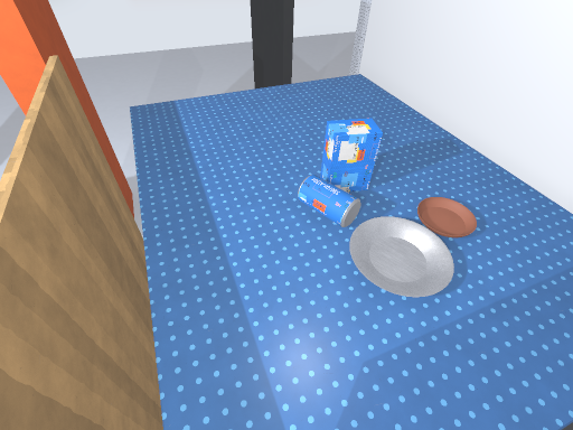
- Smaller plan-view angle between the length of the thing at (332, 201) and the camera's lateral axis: 43 deg
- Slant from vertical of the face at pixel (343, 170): 0 deg
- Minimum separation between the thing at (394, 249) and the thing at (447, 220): 10 millimetres
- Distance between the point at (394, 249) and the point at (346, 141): 234 millimetres
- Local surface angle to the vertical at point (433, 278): 64 deg
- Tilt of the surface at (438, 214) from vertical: 90 deg
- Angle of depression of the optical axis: 45 deg
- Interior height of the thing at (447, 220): 17 millimetres
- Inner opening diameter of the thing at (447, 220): 115 millimetres
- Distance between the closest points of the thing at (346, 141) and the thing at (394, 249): 110 millimetres
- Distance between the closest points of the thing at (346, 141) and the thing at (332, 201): 13 millimetres
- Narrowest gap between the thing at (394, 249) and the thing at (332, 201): 22 millimetres
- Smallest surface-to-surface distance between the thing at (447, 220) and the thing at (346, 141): 117 millimetres
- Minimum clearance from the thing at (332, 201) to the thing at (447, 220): 125 millimetres
